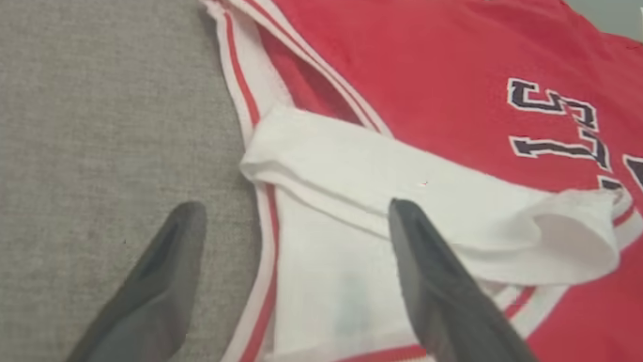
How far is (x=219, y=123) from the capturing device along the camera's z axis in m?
0.162

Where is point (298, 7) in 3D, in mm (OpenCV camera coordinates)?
(-11, -78, 206)

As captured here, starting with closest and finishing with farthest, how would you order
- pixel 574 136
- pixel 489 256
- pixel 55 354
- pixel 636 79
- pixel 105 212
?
pixel 55 354, pixel 105 212, pixel 489 256, pixel 574 136, pixel 636 79

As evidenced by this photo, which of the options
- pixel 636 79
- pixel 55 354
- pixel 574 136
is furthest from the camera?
pixel 636 79

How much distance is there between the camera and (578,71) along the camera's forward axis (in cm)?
27.6

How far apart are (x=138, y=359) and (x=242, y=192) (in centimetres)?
8.6

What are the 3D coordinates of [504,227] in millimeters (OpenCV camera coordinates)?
(61, 15, 161)

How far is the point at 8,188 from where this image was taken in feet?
0.406

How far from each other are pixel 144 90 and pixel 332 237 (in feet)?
0.271

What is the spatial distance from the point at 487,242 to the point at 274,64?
10.2 centimetres

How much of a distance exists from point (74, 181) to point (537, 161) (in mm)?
182

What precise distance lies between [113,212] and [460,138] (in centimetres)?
13.8

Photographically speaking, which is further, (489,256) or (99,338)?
(489,256)

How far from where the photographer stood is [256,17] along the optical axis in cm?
18.3

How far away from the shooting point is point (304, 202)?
0.469 ft

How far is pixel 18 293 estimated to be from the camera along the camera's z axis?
0.113 m

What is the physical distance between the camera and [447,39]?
241 millimetres

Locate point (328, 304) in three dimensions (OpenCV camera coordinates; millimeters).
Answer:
(2, 33, 129)

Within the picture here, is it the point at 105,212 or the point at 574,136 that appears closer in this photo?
the point at 105,212

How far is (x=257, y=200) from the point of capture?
15.2 centimetres

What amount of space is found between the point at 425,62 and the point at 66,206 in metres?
0.167

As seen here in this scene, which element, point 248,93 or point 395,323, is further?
point 248,93

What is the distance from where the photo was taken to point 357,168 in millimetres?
152
